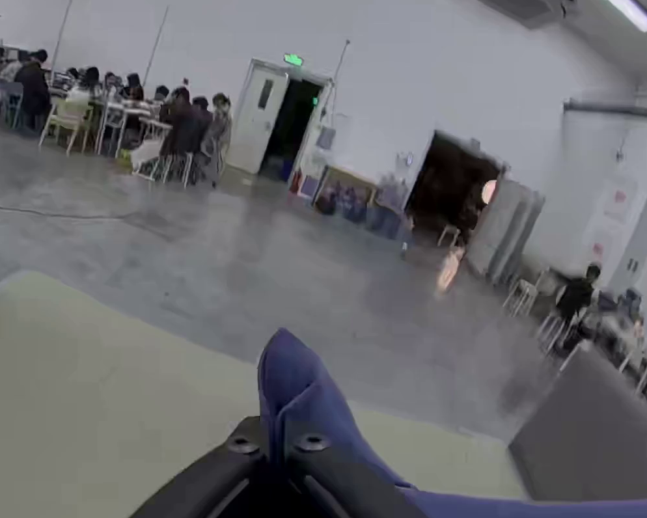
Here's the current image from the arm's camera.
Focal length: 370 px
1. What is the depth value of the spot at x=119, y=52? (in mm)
~5792 mm
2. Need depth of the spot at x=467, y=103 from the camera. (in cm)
~624.6 cm
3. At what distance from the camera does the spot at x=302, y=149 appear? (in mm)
~6501 mm
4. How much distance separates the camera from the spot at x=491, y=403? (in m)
~2.646 m
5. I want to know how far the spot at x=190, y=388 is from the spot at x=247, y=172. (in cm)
~627.7 cm
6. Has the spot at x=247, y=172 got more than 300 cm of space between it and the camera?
yes
